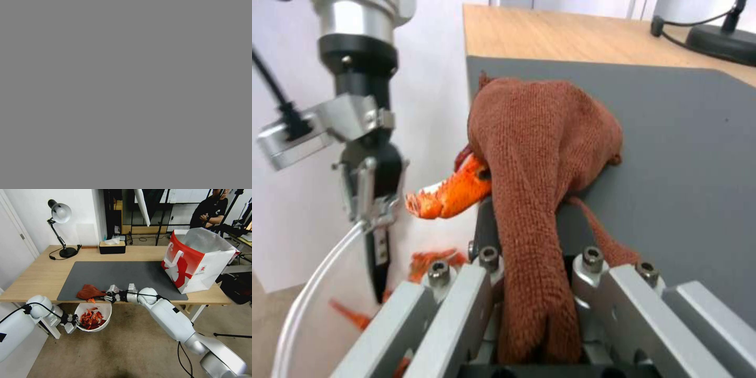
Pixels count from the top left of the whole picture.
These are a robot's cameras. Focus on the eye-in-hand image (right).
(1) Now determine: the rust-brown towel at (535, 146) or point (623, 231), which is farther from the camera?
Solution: point (623, 231)
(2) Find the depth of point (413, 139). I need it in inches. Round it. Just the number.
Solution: 37
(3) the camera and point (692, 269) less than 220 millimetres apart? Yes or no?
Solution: Yes.
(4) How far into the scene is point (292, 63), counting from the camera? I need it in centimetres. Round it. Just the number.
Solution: 73
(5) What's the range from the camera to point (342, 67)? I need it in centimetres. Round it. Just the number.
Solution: 28
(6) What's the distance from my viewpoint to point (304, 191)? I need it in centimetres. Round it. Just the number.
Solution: 87
